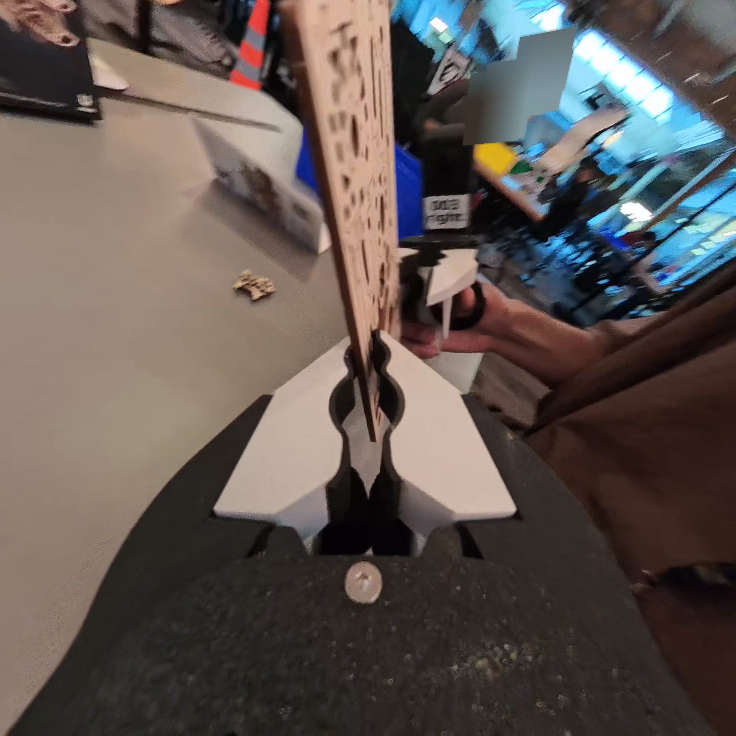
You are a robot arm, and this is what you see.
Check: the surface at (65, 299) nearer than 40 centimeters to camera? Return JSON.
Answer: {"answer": true}
